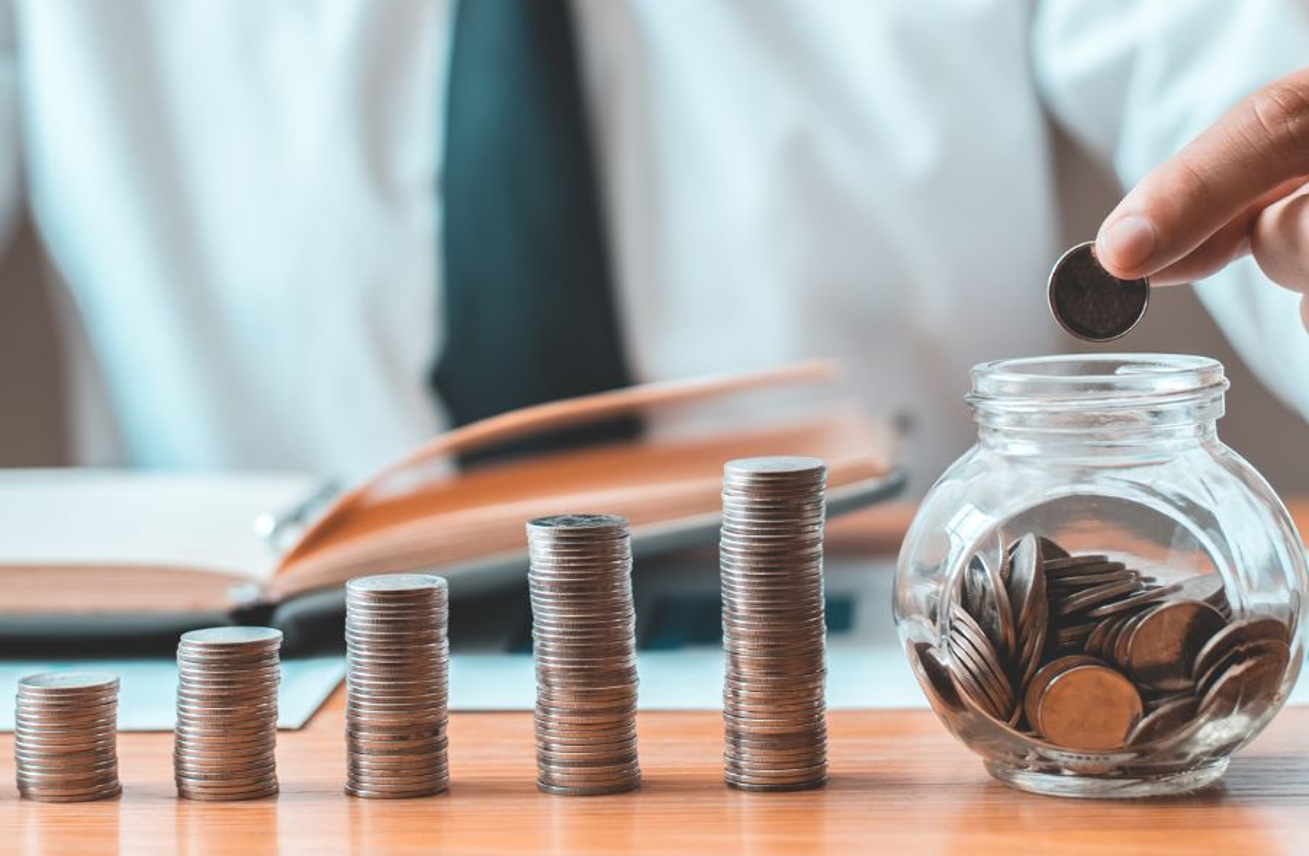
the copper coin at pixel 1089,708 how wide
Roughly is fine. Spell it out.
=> Two centimetres
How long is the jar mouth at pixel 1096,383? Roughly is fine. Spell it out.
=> Five centimetres
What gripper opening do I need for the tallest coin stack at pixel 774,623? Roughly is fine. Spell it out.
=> Two centimetres
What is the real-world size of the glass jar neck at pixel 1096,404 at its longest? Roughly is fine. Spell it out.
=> Five centimetres
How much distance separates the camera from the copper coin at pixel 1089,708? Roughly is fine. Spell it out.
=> Forty-seven centimetres
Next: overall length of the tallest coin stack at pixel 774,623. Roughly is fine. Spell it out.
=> Seven centimetres
